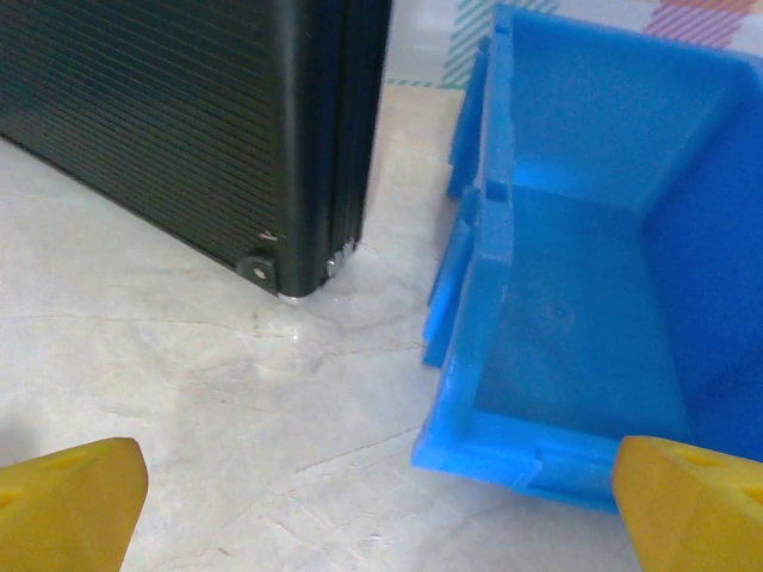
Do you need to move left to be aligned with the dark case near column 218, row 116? Yes
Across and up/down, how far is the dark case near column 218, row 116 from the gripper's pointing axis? Left by 2.3 inches, up by 2.1 inches
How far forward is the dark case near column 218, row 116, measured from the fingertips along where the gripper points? 4.4 inches
